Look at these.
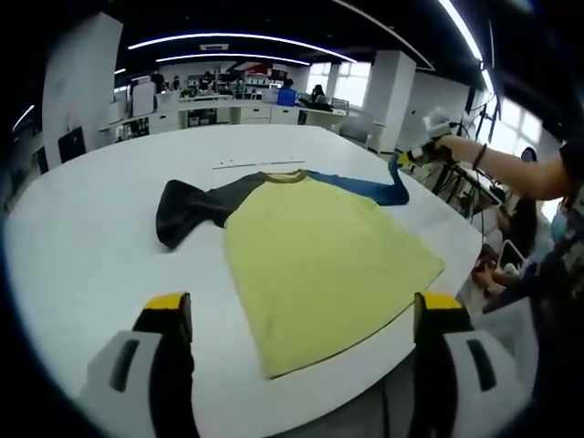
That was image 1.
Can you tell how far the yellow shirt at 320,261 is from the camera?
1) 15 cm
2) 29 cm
2
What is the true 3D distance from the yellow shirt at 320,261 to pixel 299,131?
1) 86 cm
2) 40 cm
1
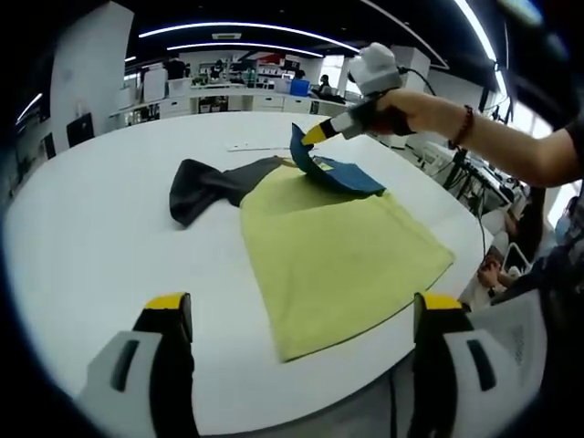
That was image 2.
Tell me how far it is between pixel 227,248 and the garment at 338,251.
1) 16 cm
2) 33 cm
1
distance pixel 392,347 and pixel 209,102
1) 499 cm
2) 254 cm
1
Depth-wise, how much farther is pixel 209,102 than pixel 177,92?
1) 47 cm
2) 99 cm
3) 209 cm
3
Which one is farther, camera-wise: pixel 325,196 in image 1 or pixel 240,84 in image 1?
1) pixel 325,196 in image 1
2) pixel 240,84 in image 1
2
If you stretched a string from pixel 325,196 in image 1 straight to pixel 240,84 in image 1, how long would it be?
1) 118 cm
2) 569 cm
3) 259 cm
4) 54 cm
2
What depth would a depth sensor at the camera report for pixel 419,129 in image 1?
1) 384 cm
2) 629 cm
1
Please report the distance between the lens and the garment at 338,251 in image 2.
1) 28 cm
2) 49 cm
1
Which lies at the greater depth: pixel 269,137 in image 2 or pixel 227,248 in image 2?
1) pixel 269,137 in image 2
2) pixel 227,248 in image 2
1
